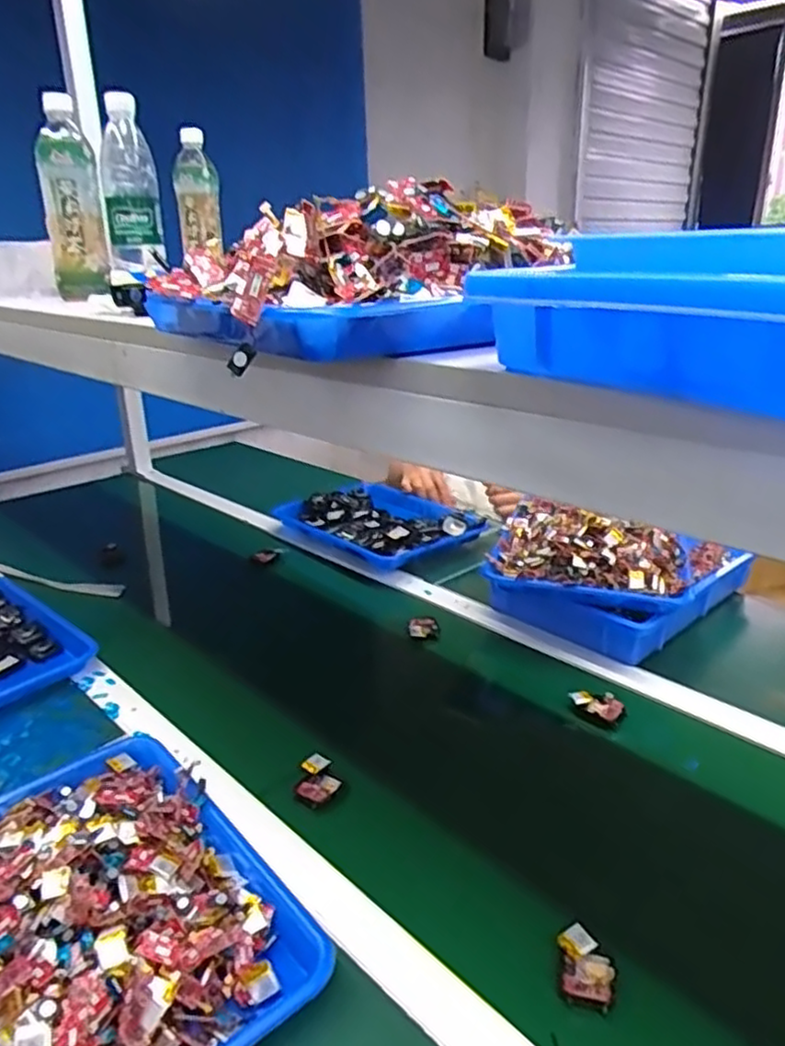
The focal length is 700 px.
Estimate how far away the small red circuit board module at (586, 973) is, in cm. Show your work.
Endpoints: (579, 923), (583, 1005)
Physical size ≈ 5.7 cm
Apparent size = √((583 - 579)² + (1005 - 923)²) = 82 px
Distance from the camera = focal length × physical size / apparent size = 700 × 5.7 / 82 = 48.7 cm
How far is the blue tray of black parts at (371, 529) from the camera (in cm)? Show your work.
Endpoints: (271, 512), (486, 526)
Physical size ≈ 38.2 cm
Apparent size = √((486 - 271)² + (526 - 512)²) = 215 px
Distance from the camera = focal length × physical size / apparent size = 700 × 38.2 / 215 = 124.4 cm
